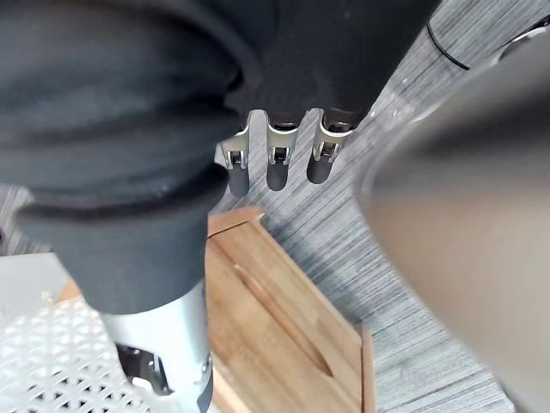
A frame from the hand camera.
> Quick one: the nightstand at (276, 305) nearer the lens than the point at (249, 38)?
no
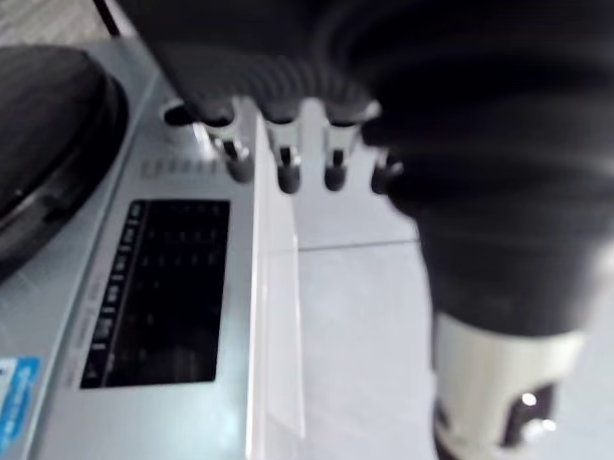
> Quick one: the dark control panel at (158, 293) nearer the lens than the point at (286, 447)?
yes
